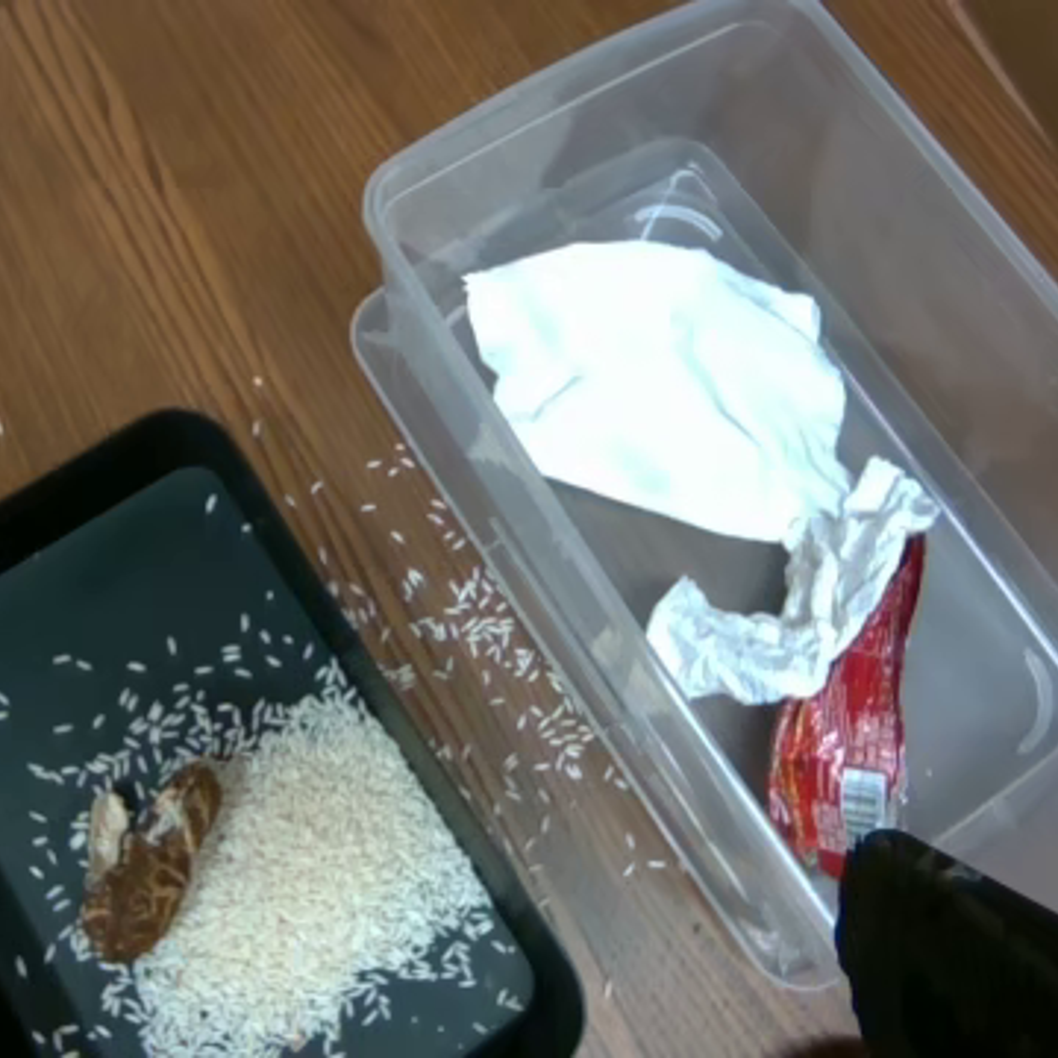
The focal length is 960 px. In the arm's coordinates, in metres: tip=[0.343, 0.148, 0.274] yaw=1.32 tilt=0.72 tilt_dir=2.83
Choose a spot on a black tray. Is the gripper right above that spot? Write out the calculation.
Black tray: at (24, 592)
Going straight down, the gripper lands at: (347, 809)
Gap right in the image ≈ -0.130 m
Gap up in the image ≈ 0.082 m
Image right, in the arm's axes = (cos(yaw), sin(yaw)) = (cos(1.32), sin(1.32)) = (0.248, 0.969)
Image up, in the arm's axes = (-sin(yaw), cos(yaw)) = (-0.969, 0.248)
Move = gap right · image right + gap up · image up = -0.130 · (0.248, 0.969) + 0.082 · (-0.969, 0.248) = (-0.112, -0.106) m
Goal = tip + move = (0.343, 0.148) + (-0.112, -0.106) = (0.231, 0.042) m
Distance to move = √((-0.112)² + (-0.106)²) = 0.154 m
Lined up (within 0.02 m)? 0.154 ≥ 0.02, so no
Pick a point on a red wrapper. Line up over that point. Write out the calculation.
Red wrapper: at (836, 780)
Going straight down, the gripper lands at: (347, 809)
Gap right in the image ≈ 0.184 m
Gap up in the image ≈ 0.012 m
Image right, in the arm's axes = (cos(yaw), sin(yaw)) = (cos(1.32), sin(1.32)) = (0.248, 0.969)
Image up, in the arm's axes = (-sin(yaw), cos(yaw)) = (-0.969, 0.248)
Move = gap right · image right + gap up · image up = 0.184 · (0.248, 0.969) + 0.012 · (-0.969, 0.248) = (0.034, 0.181) m
Goal = tip + move = (0.343, 0.148) + (0.034, 0.181) = (0.377, 0.329) m
Distance to move = √(0.034² + 0.181²) = 0.184 m
Lined up before moving (within 0.02 m)? 0.184 ≥ 0.02, so no
